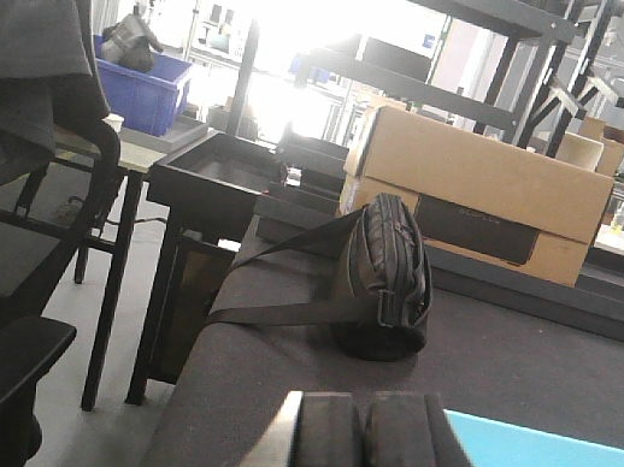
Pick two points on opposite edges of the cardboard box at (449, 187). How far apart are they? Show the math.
Real size ~ 51.1 cm
Opposite edges: (349, 155), (594, 235)
Size in the image = sqrt((594 - 349)**2 + (235 - 155)**2) = 258 px
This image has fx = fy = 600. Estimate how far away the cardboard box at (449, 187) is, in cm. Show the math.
Distance from the camera = focal length * real size / size in the image = 600 * 51.1 / 258 = 118.8 cm
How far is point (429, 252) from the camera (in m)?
1.070
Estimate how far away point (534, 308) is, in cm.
107.0
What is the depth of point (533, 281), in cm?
108.1
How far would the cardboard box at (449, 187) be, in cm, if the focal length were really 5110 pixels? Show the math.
Distance from the camera = focal length * real size / size in the image = 5110 * 51.1 / 258 = 1012.1 cm
